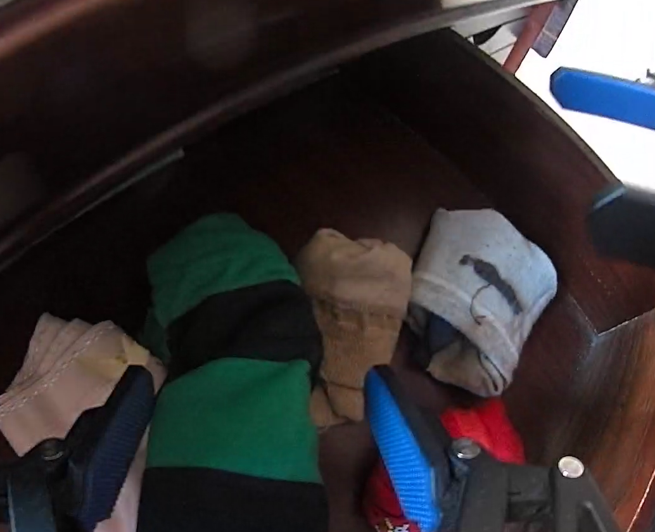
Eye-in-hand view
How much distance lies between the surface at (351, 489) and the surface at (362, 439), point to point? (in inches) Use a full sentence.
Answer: The actual distance between the surface at (351, 489) and the surface at (362, 439) is close to 1.0 inches.
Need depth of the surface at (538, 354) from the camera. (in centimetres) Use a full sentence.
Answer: Relative to the camera, the surface at (538, 354) sits at a depth of 20.7 centimetres.
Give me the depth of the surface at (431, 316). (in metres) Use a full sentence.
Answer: The range from the camera to the surface at (431, 316) is 0.180 metres.
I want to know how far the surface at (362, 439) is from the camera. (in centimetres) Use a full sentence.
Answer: The surface at (362, 439) appears at a camera distance of 16.9 centimetres.
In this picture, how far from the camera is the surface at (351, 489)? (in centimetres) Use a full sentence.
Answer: From the viewpoint of this photo, the surface at (351, 489) is 16.0 centimetres away.
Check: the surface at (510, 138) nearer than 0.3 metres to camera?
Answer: Yep
